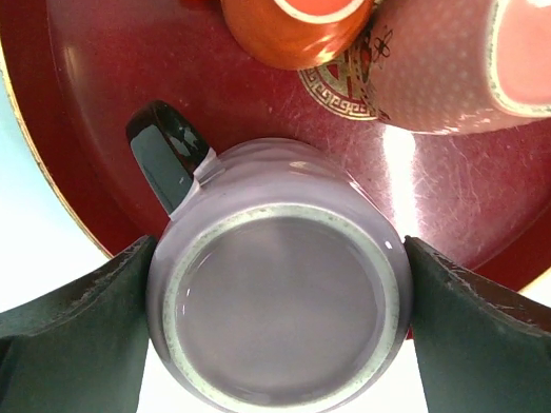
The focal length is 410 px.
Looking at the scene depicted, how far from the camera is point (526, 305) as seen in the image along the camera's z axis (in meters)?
0.083

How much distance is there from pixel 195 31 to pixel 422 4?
0.097m

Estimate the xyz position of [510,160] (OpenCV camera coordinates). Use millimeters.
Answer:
(125, -25, 213)

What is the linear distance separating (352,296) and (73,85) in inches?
5.89

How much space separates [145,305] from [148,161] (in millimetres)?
51

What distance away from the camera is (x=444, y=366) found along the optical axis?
0.346 ft

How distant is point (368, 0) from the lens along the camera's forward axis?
0.139 metres

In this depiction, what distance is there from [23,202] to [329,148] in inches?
5.84

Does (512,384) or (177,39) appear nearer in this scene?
(512,384)

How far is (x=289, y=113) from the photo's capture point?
0.640 ft

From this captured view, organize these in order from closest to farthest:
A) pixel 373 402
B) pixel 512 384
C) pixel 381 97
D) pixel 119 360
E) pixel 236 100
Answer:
pixel 512 384 → pixel 119 360 → pixel 381 97 → pixel 236 100 → pixel 373 402

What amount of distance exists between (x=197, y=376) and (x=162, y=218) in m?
0.098

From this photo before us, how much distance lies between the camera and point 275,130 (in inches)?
7.75

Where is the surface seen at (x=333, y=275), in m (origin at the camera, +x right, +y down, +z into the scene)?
(0.016, 0.019, 0.116)

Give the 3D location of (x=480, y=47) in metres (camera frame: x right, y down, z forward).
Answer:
(0.056, -0.043, 0.109)

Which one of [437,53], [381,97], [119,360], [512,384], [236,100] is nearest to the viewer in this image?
[512,384]

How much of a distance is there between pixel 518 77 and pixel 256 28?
8.6 centimetres

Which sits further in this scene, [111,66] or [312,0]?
[111,66]

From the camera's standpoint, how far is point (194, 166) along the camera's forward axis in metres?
0.141

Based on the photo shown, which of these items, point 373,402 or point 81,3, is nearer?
point 81,3

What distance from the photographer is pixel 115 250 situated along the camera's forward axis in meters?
0.184

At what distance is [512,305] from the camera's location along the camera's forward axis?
0.083 metres

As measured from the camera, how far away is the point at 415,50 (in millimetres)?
135
